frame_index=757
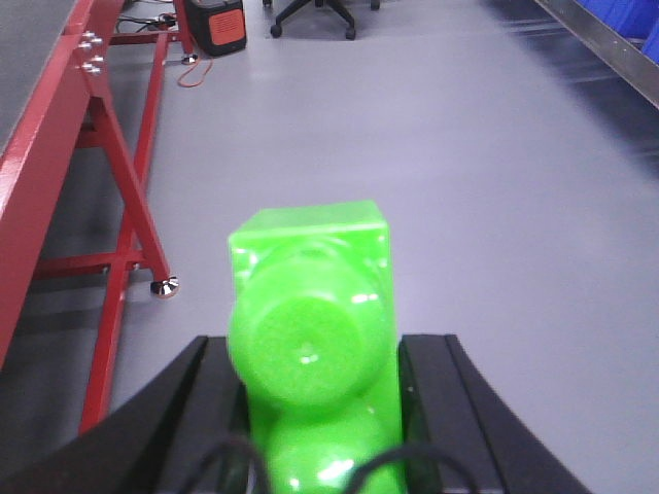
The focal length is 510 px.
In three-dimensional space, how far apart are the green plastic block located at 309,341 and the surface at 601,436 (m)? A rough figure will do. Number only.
1.4
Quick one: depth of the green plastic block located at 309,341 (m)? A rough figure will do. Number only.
0.1
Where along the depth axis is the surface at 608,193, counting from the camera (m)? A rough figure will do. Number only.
1.8
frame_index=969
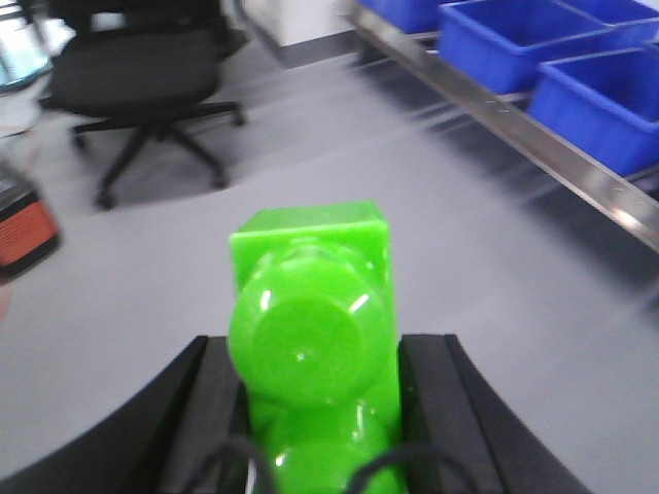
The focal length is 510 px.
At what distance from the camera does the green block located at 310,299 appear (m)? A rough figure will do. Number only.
0.1
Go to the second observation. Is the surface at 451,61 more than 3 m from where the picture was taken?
No
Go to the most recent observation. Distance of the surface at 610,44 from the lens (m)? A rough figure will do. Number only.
1.7
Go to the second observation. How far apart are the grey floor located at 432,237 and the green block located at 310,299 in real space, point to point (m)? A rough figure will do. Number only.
1.6
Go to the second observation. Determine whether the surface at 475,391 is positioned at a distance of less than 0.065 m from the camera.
No
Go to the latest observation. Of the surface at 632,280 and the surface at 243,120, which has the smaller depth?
surface at 632,280
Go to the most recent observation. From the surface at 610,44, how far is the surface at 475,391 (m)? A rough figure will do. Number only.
1.9
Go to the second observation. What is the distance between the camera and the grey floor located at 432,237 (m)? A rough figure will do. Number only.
1.7
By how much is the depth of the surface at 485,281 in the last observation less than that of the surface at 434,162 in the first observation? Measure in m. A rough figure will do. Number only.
0.4
